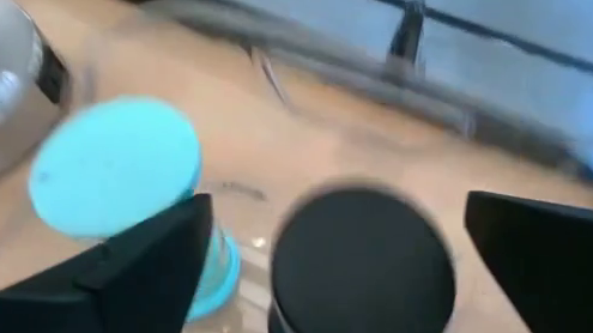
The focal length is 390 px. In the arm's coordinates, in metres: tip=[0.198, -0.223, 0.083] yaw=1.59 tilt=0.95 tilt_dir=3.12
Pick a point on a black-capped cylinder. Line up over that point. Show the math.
Black-capped cylinder: pixel (363, 256)
Spot straight below the gripper: (345, 210)
Offset right in the image ≈ 0.004 m
Offset up in the image ≈ -0.014 m
Image right, in the arm's axes = (cos(yaw), sin(yaw)) = (cos(1.59), sin(1.59)) = (-0.019, 1.000)
Image up, in the arm's axes = (-sin(yaw), cos(yaw)) = (-1.000, -0.019)
Move = offset right × image right + offset up × image up = 0.004 × (-0.019, 1.000) + (-0.014) × (-1.000, -0.019) = (0.014, 0.004) m
Goal = tip + move = (0.198, -0.223) + (0.014, 0.004) = (0.212, -0.219) m
Length of the move = √(0.014² + 0.004²) = 0.015 m
Lined up before moving (within 0.02 m)? 0.015 < 0.02, so yes
